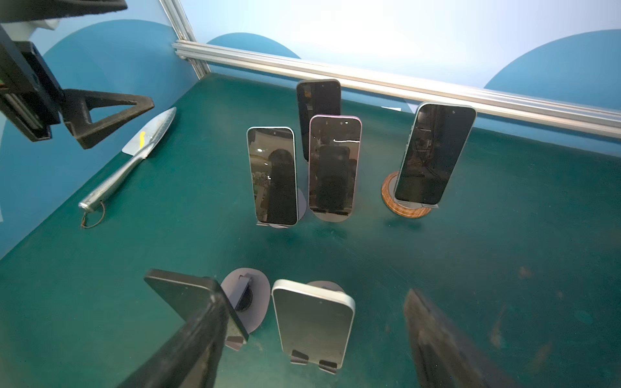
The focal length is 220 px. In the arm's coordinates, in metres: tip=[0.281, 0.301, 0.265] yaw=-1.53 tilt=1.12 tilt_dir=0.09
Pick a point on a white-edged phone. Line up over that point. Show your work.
White-edged phone: at (314, 322)
Where the gripper would land: (323, 332)
Gap right in the picture ≈ -0.009 m
Gap up in the picture ≈ 0.006 m
Picture right, in the arm's axes = (cos(yaw), sin(yaw)) = (cos(-1.53), sin(-1.53)) = (0.041, -0.999)
Picture up, in the arm's axes = (-sin(yaw), cos(yaw)) = (0.999, 0.041)
Move = gap right × picture right + gap up × picture up = -0.009 × (0.041, -0.999) + 0.006 × (0.999, 0.041) = (0.006, 0.009) m
Goal = tip + move = (0.281, 0.301) + (0.006, 0.009) = (0.287, 0.310) m
Distance to move = √(0.006² + 0.009²) = 0.011 m
Lined up before moving (within 0.02 m)? 0.011 < 0.02, so yes
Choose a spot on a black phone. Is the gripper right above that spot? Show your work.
Black phone: at (181, 285)
Where the gripper would land: (323, 332)
Gap right in the picture ≈ -0.119 m
Gap up in the picture ≈ 0.029 m
Picture right, in the arm's axes = (cos(yaw), sin(yaw)) = (cos(-1.53), sin(-1.53)) = (0.041, -0.999)
Picture up, in the arm's axes = (-sin(yaw), cos(yaw)) = (0.999, 0.041)
Move = gap right × picture right + gap up × picture up = -0.119 × (0.041, -0.999) + 0.029 × (0.999, 0.041) = (0.024, 0.120) m
Goal = tip + move = (0.281, 0.301) + (0.024, 0.120) = (0.305, 0.421) m
Distance to move = √(0.024² + 0.120²) = 0.122 m
Lined up (within 0.02 m)? 0.122 ≥ 0.02, so no
